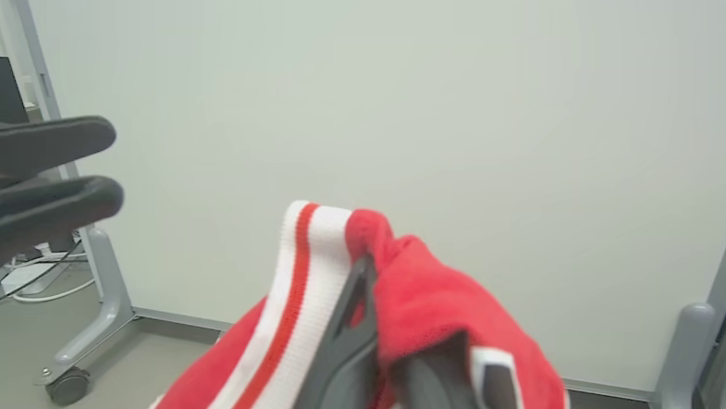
**Can you tell how far pixel (x=65, y=304) is from the camera, in inches?**
Approximately 41.1 inches.

**Looking at this photo, would you say pixel (x=592, y=122) is nearer to the camera than pixel (x=239, y=154)? (Y/N)**
Y.

**distance from camera to pixel (x=609, y=216), in inches?**
Approximately 21.4 inches.

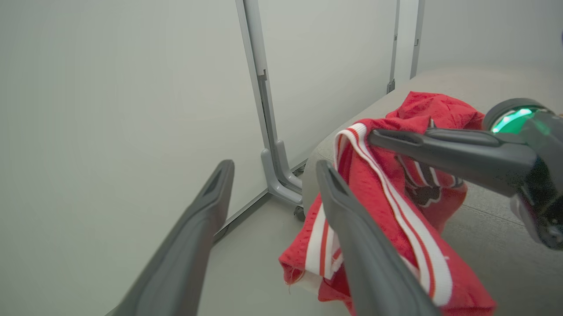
**Can you tell how far pixel (x=225, y=66) is from the camera, in inches?**
Approximately 22.9 inches.

**Looking at this photo, would you say pixel (x=439, y=141) is nearer to the camera than pixel (x=119, y=69)? (Y/N)**
Y.

**distance from camera to pixel (x=92, y=19), in inches?**
Approximately 14.5 inches.

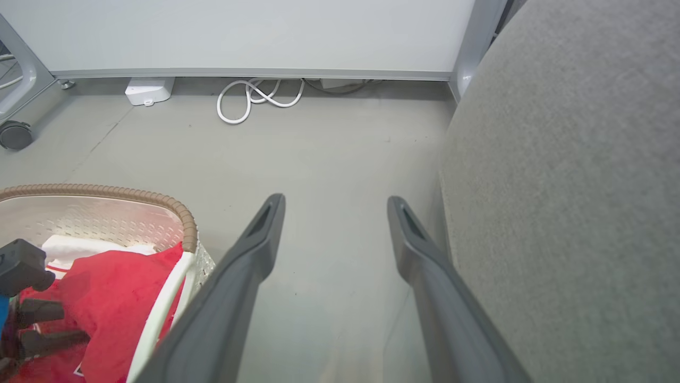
**Can you tell how far pixel (x=155, y=311) is from the camera, in inches?**
Approximately 6.9 inches.

**Looking at this photo, would you say pixel (x=178, y=294) is nearer to the camera than pixel (x=579, y=326)? (Y/N)**
N.

**distance from camera to pixel (x=315, y=89), in inches?**
Approximately 24.6 inches.

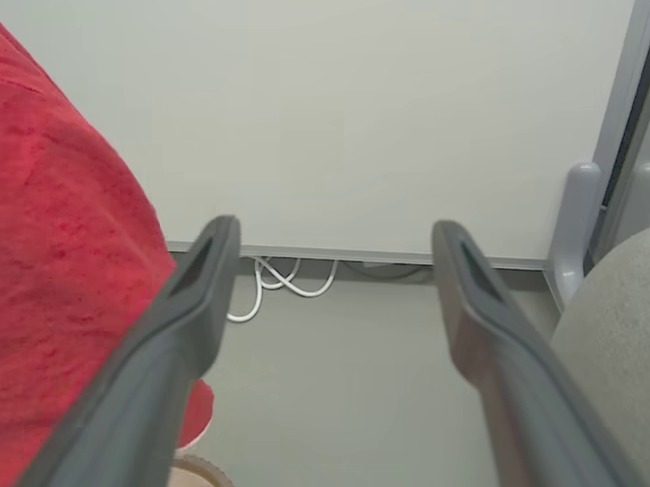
**Can you tell how far pixel (x=473, y=301) is from the camera, in inches?**
Approximately 3.3 inches.

**Looking at this photo, would you say pixel (x=234, y=200) is nearer to the camera than pixel (x=53, y=103)? (Y/N)**
N.

**distance from camera to pixel (x=164, y=351), in inches?**
Approximately 3.0 inches.

